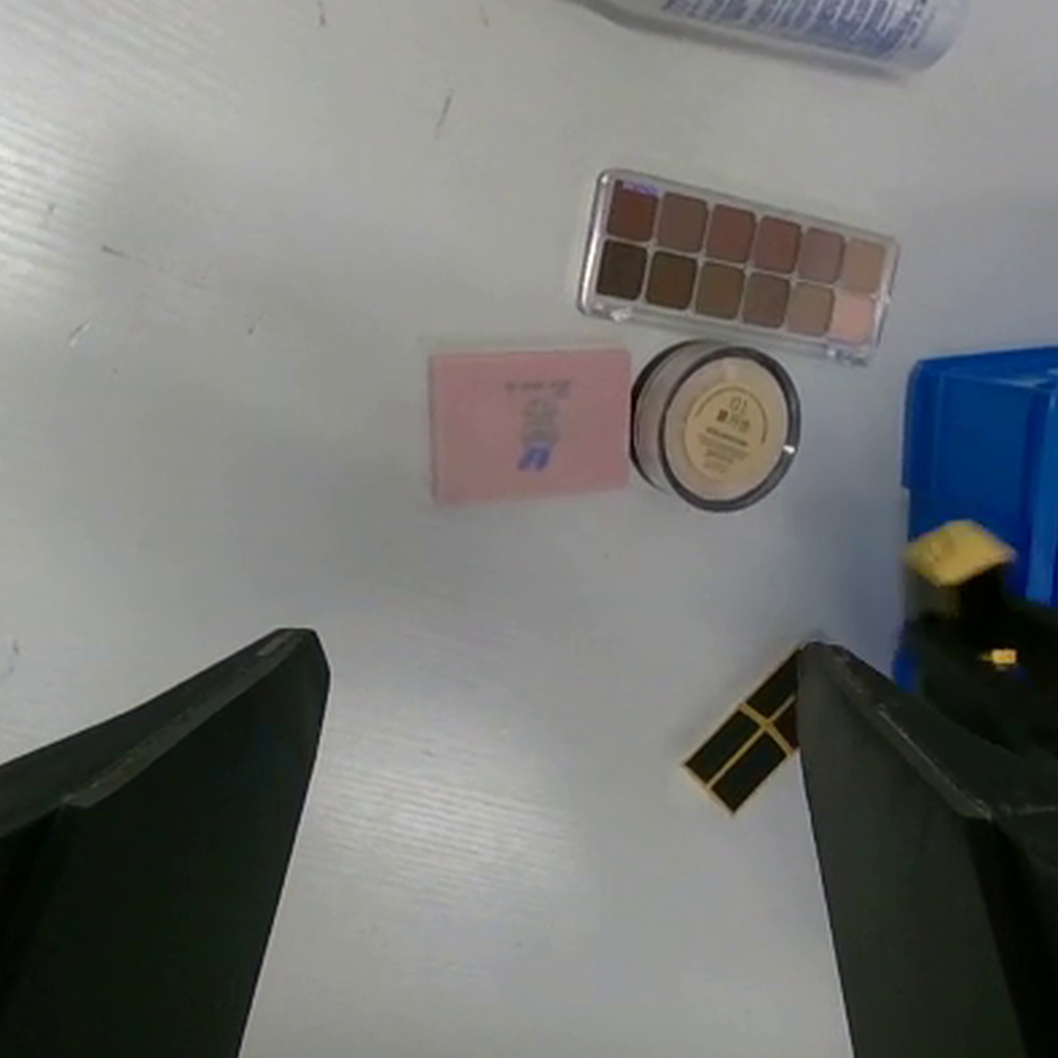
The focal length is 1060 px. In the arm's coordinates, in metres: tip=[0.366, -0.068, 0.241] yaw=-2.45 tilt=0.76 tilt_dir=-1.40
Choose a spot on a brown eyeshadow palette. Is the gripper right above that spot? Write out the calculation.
Brown eyeshadow palette: at (683, 256)
Spot straight below the gripper: (286, 442)
Offset right in the image ~ 0.143 m
Offset up in the image ~ 0.062 m
Image right, in the arm's axes = (cos(yaw), sin(yaw)) = (cos(-2.45), sin(-2.45)) = (-0.770, -0.638)
Image up, in the arm's axes = (-sin(yaw), cos(yaw)) = (0.638, -0.770)
Move = offset right * image right + offset up * image up = 0.143 * (-0.770, -0.638) + 0.062 * (0.638, -0.770) = (-0.071, -0.139) m
Target = tip + move = (0.366, -0.068) + (-0.071, -0.139) = (0.295, -0.207) m
Distance to move = sqrt((-0.071)**2 + (-0.139)**2) = 0.156 m
Lined up (within 0.02 m)? 0.156 >= 0.02, so no
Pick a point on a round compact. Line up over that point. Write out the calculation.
Round compact: at (712, 404)
Spot straight below the gripper: (286, 442)
Offset right in the image ~ 0.147 m
Offset up in the image ~ 0.010 m
Image right, in the arm's axes = (cos(yaw), sin(yaw)) = (cos(-2.45), sin(-2.45)) = (-0.770, -0.638)
Image up, in the arm's axes = (-sin(yaw), cos(yaw)) = (0.638, -0.770)
Move = offset right * image right + offset up * image up = 0.147 * (-0.770, -0.638) + 0.010 * (0.638, -0.770) = (-0.107, -0.101) m
Target = tip + move = (0.366, -0.068) + (-0.107, -0.101) = (0.259, -0.169) m
Distance to move = sqrt((-0.107)**2 + (-0.101)**2) = 0.147 m
Lined up before the move (within 0.02 m)? 0.147 >= 0.02, so no
